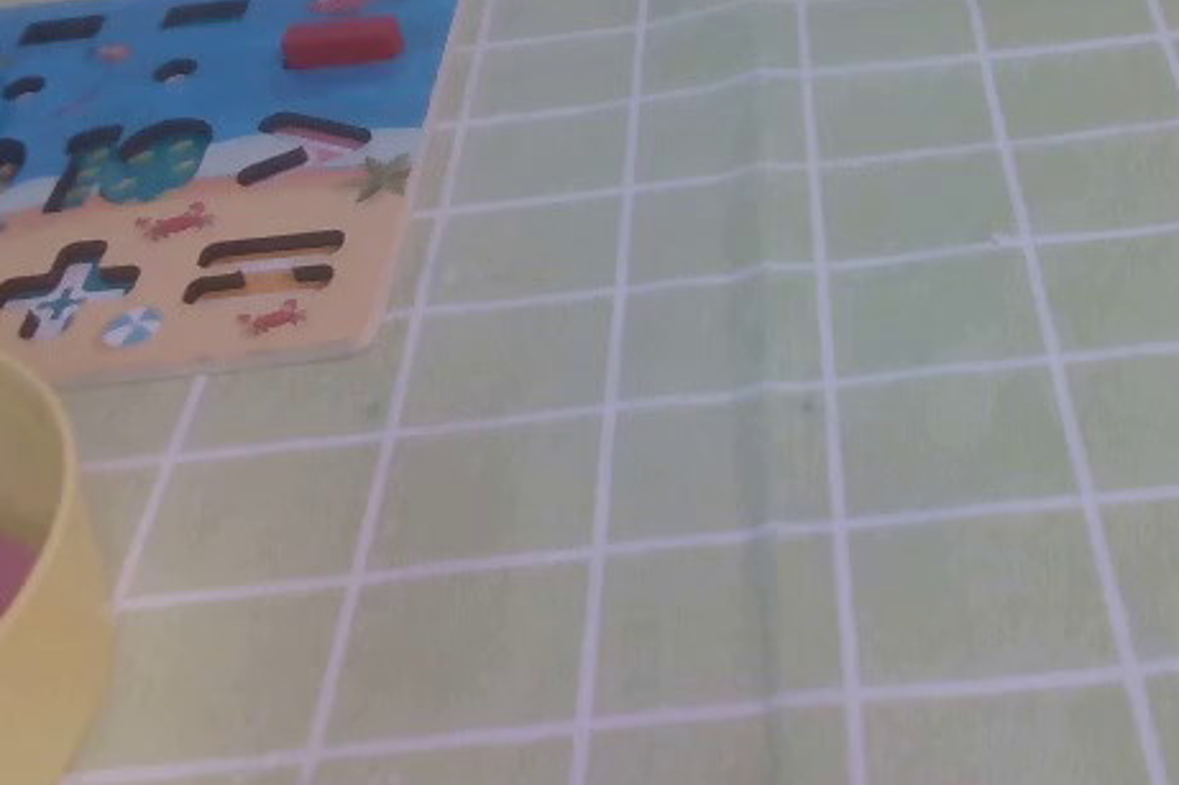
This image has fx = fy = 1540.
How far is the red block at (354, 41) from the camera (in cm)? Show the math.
Real size ~ 3.4 cm
Edges: (282, 49), (402, 36)
Size in the image = sqrt((402 - 282)**2 + (49 - 36)**2) = 121 px
Distance from the camera = focal length * real size / size in the image = 1540 * 3.4 / 121 = 43.3 cm
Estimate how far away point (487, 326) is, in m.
0.352
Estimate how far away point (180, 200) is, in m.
0.401
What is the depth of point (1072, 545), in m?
0.283
